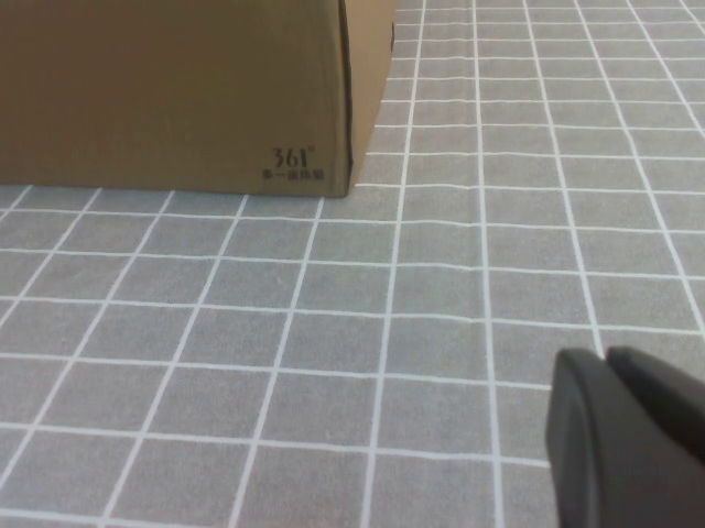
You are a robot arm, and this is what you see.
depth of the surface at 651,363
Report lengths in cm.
~10.5 centimetres

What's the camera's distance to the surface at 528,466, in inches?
~10.0 inches

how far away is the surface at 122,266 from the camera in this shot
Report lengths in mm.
~363 millimetres

